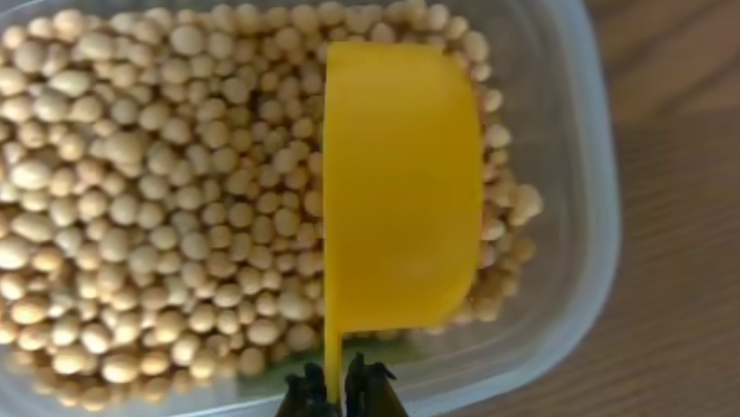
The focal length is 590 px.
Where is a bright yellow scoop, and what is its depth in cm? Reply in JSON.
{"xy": [417, 271], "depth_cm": 10.3}
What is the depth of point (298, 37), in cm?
15.6
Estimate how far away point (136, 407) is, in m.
0.135
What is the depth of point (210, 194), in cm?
14.5
